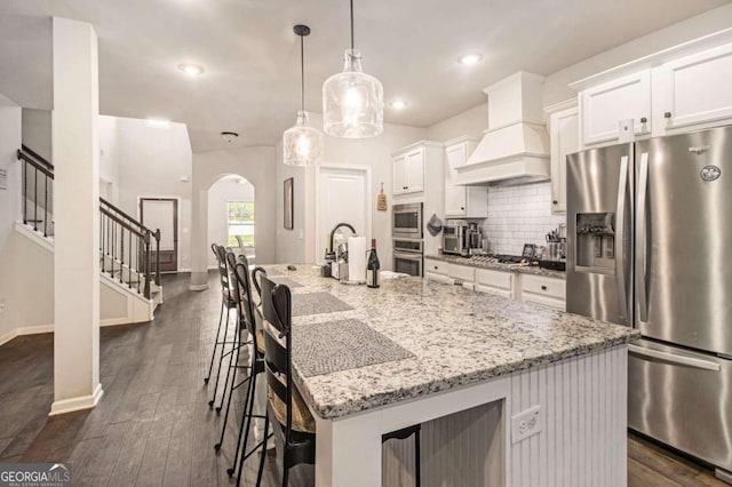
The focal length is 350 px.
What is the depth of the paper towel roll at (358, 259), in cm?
246.1
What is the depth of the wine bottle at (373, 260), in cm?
230.3
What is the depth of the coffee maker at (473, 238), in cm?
417.2
